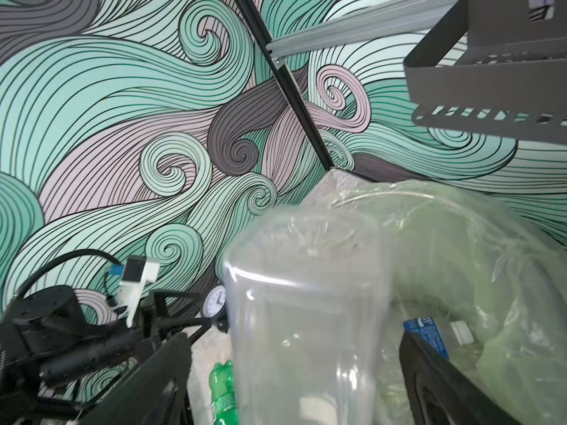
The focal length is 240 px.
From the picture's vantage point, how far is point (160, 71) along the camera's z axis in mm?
541

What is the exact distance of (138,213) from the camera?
2.045 ft

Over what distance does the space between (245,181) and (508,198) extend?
2.032ft

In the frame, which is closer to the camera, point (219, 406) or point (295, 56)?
point (219, 406)

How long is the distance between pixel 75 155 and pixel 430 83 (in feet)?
2.12

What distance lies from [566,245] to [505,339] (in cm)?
37.4

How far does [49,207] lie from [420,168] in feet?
2.66

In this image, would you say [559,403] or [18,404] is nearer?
[559,403]

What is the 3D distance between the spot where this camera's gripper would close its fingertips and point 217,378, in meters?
0.53

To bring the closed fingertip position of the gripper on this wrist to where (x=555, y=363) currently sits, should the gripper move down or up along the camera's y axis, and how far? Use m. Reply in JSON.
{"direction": "down", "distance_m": 0.036}

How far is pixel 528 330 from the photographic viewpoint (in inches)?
6.28

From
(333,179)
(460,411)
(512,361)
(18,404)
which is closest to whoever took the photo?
(460,411)

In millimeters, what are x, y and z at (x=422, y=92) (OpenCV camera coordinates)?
(132, -106, 220)

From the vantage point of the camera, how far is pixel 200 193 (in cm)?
68.5

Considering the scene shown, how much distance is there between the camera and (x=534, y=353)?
0.15m

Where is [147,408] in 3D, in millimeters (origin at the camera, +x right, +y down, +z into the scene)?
(-39, 53, 71)

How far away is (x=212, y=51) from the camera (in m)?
0.58

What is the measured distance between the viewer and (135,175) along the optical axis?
1.930 ft

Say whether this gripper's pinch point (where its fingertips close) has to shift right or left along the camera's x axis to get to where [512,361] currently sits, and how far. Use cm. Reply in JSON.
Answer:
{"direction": "right", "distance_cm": 16.2}

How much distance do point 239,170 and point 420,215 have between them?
21.49 inches

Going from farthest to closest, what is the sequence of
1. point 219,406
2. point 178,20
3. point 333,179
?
point 333,179 → point 178,20 → point 219,406

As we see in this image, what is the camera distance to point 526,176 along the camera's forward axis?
36.7cm

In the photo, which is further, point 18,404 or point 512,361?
point 18,404

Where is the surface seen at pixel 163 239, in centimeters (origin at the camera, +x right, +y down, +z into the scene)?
(-33.0, 7.0, 67.8)

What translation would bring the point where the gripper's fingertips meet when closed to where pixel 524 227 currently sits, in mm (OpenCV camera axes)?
(189, -38, 88)

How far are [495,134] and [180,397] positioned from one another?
0.27m

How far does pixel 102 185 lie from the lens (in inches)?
22.13
